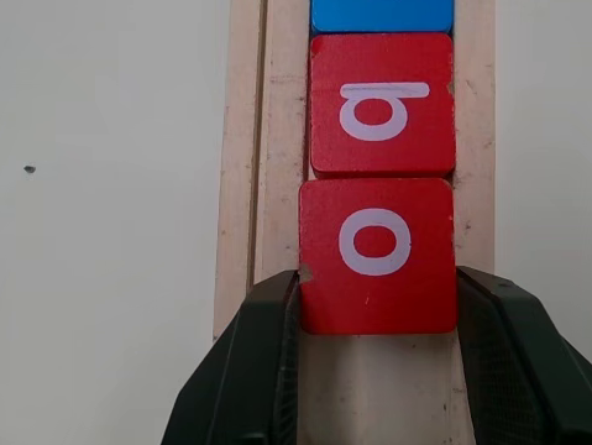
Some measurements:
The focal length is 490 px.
The direct distance between the surface at (325,148) and the surface at (414,273) works out to 0.030 m.
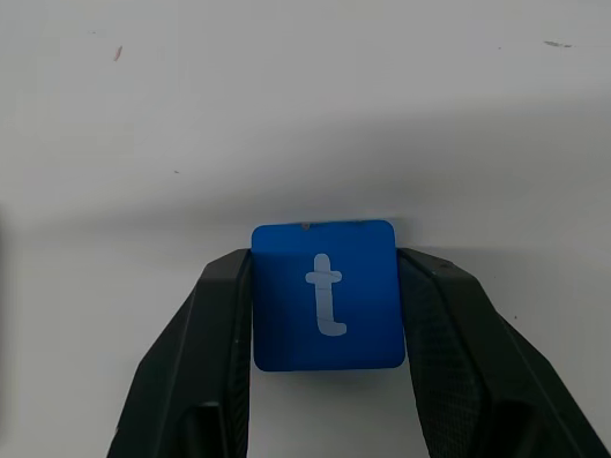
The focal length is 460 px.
The direct distance between the surface at (149,253) and the surface at (411,219) works out to 0.058 m.
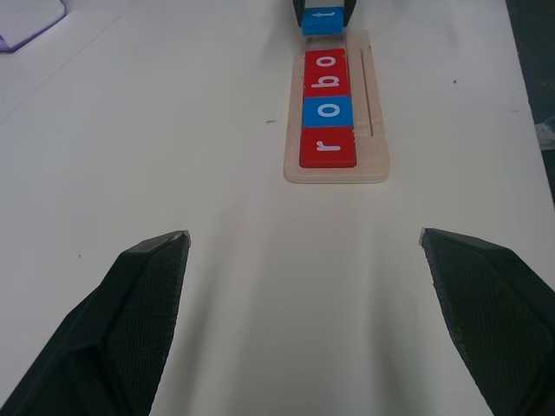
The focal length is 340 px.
The direct distance between the surface at (380,160) and the surface at (324,253) works out to 0.066 m.
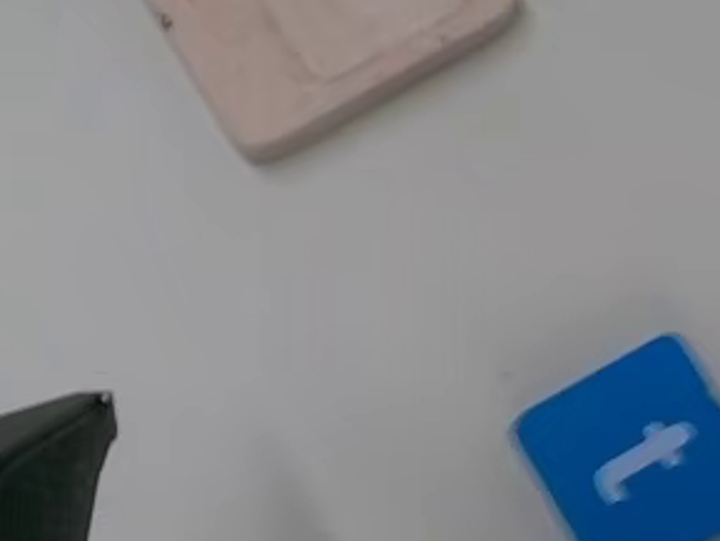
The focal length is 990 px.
The direct distance between the surface at (429,305) and the surface at (165,93) works out to 0.060 m.
